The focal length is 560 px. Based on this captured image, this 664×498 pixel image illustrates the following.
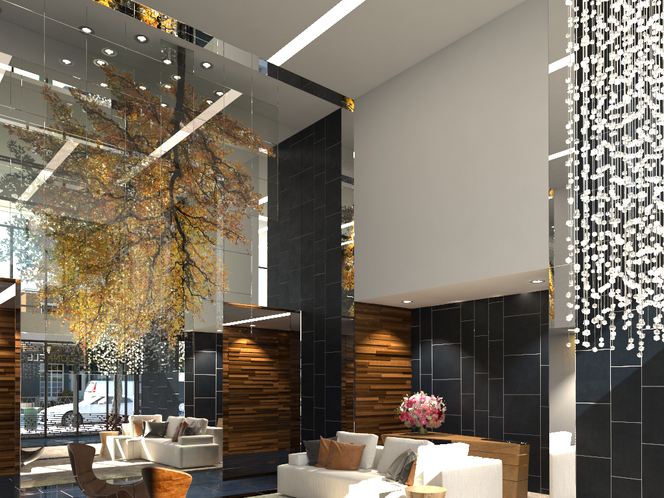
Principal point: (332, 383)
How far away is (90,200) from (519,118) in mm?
5109

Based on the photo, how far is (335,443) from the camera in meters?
7.18

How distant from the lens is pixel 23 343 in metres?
6.93

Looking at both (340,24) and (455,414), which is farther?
(455,414)

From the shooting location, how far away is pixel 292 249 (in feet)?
31.5

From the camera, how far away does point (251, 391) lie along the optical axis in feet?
40.9

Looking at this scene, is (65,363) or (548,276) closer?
(548,276)

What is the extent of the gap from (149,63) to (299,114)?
2794mm

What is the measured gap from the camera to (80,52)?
738 cm

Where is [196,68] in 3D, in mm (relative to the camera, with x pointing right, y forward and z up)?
(-1904, 7838, 4415)

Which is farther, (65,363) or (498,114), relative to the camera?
(65,363)

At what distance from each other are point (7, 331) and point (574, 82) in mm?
9037

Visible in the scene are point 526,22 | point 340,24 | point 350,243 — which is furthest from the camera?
point 350,243

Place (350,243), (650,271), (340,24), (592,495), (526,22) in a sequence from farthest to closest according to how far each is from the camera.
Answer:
(350,243), (340,24), (526,22), (592,495), (650,271)

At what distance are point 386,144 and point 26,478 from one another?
6.64 meters

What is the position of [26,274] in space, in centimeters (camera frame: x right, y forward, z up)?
(-380, 695, 135)

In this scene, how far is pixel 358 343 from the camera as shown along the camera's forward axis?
8.73 m

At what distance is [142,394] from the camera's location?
25.9 feet

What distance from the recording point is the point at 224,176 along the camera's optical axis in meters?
7.71

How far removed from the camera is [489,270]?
22.4 ft

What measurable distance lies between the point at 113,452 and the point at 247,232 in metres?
3.58

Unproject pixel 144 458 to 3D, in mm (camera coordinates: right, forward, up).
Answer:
(-2648, 7915, -1068)

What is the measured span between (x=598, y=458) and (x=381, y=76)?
19.7ft
